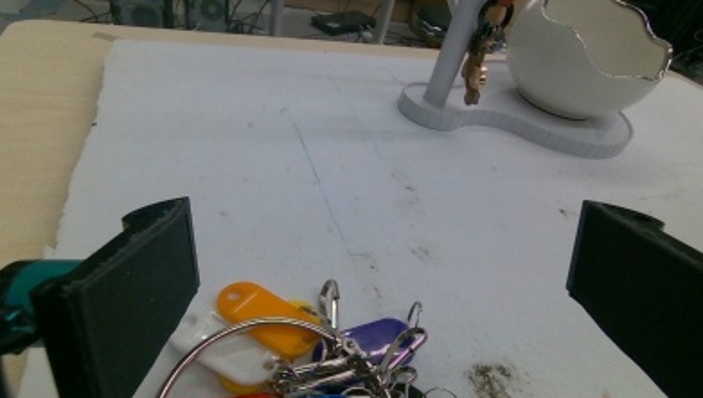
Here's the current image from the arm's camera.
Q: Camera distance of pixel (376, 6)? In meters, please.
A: Roughly 2.378 meters.
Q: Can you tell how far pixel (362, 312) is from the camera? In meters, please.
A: Its depth is about 0.188 meters.
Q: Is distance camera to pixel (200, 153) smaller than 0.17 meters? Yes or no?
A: No
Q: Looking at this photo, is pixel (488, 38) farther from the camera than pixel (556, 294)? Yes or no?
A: Yes
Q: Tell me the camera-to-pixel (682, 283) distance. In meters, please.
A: I'd say 0.067 meters.
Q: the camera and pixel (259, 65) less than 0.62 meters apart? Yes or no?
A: Yes
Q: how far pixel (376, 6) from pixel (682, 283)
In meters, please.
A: Somewhere around 2.605 meters.
